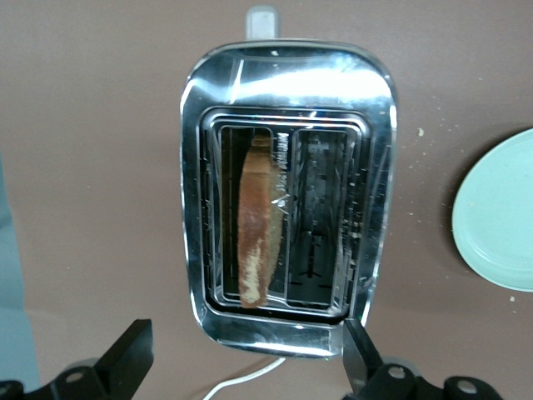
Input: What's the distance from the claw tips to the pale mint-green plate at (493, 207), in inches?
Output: 14 inches
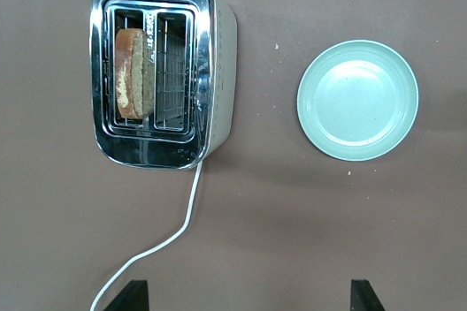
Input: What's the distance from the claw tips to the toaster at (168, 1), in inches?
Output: 14 inches
